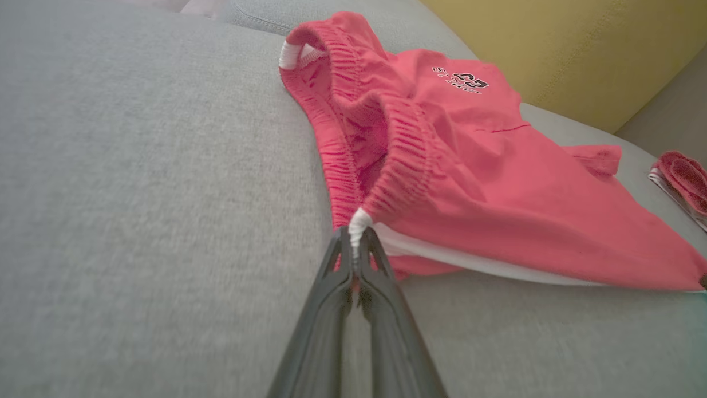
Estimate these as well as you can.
Could you check which is nearer to the camera, pixel (334,201) or the yellow panel near (560,39)? Tell me briefly.
=> Pixel (334,201), by the look of it.
Compute the depth of pixel (87,228) in camera coordinates. Tell me briefly.
=> 4.1 inches or so.
Tell me the distance from the camera to pixel (260,158). Tell me briefly.
=> About 6.0 inches from the camera.
How far away does pixel (355,353) sit from the point where this was shot? Tell me briefly.
=> Maybe 4.1 inches.
Straight-line distance, pixel (355,353) to the yellow panel near (560,39)? Tell me briefly.
=> Around 26.7 inches, point to point.
Pixel (391,43): how much farther than pixel (201,268)? Tell me briefly.
=> Close to 15.6 inches.
Say the depth of pixel (362,373). Tell me briefly.
=> 4.0 inches or so.
